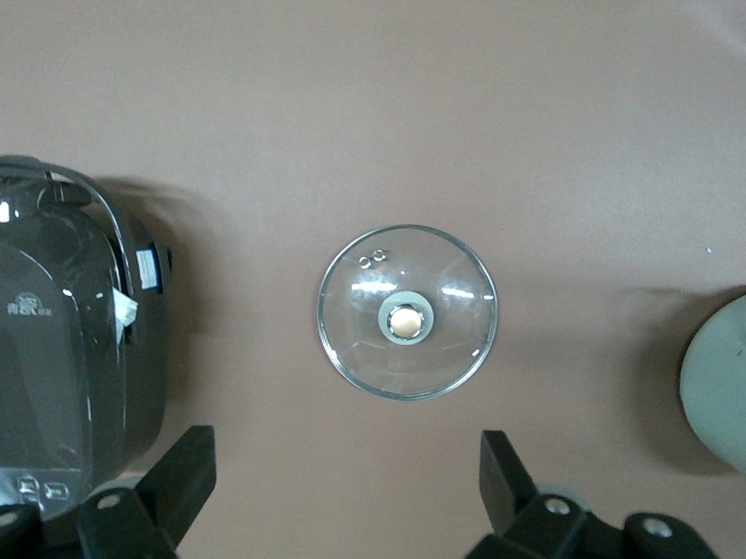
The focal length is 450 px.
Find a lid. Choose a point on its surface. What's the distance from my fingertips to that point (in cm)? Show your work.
Where the fingertips would meet: at (348, 455), depth ≈ 16.4 cm
Lid: at (408, 297), depth ≈ 57.1 cm
Ahead = object depth - fingertip depth = 57.1 - 16.4 = 40.7 cm
Right of the fingertips ≈ 5.0 cm
Down from the fingertips ≈ -4.6 cm
Distance = √(ahead² + right² + down²) = √(40.7² + 5.0² + (-4.6)²) = 41.3 cm
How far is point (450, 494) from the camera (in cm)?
64.0
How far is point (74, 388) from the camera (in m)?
0.436
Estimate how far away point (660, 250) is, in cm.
58.6
